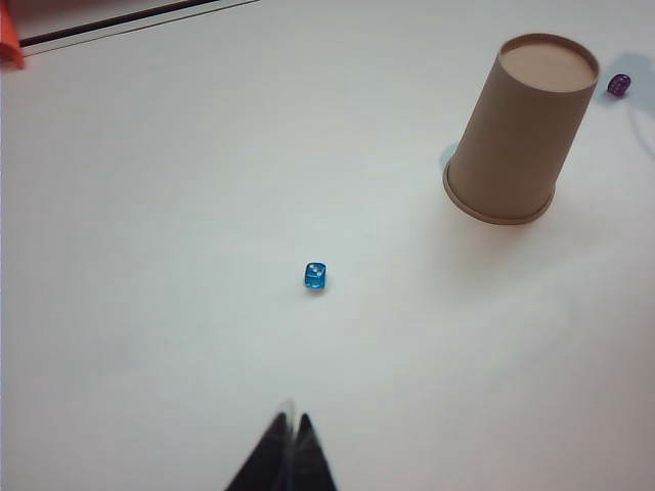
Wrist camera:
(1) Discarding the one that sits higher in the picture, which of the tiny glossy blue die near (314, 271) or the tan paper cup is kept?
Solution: the tiny glossy blue die
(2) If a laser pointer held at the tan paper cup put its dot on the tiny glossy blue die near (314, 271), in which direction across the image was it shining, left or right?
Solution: left
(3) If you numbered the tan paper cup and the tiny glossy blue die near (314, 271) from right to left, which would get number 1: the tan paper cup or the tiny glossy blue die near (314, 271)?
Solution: the tan paper cup
